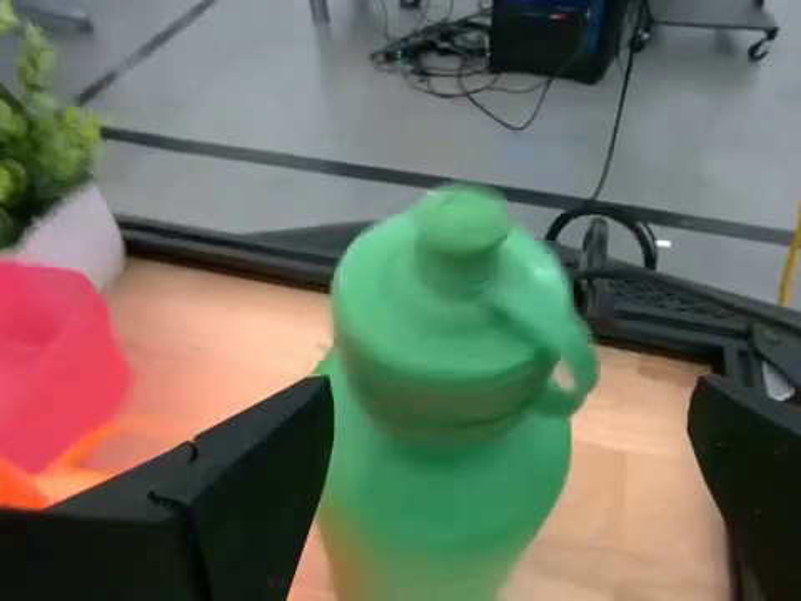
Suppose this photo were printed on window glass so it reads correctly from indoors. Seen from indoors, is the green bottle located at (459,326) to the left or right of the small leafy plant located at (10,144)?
right
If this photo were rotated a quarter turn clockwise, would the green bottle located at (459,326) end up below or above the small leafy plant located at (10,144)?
below
